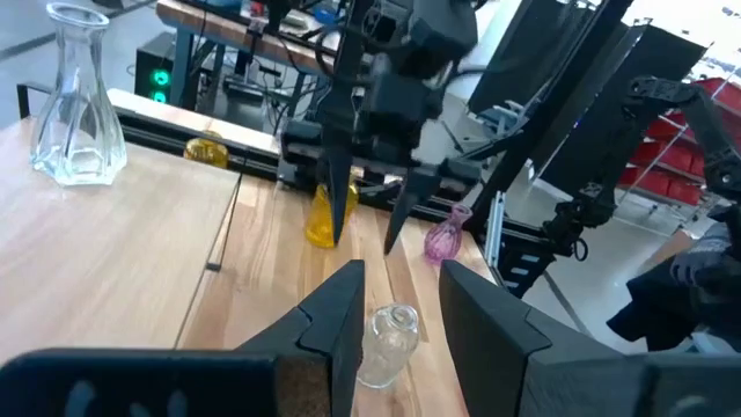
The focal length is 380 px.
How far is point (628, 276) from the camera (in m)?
3.199
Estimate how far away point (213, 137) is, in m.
0.704
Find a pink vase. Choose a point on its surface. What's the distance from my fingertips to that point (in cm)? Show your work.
Where the fingertips would meet: at (407, 277), depth ~ 11.0 cm
Pink vase: at (444, 236), depth ~ 65.7 cm
Ahead = object depth - fingertip depth = 65.7 - 11.0 = 54.7 cm
Right of the fingertips ~ 11.4 cm
Down from the fingertips ~ 2.4 cm
Total distance = sqrt(ahead**2 + right**2 + down**2) = sqrt(54.7**2 + 11.4**2 + 2.4**2) = 55.9 cm
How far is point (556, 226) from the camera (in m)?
0.890
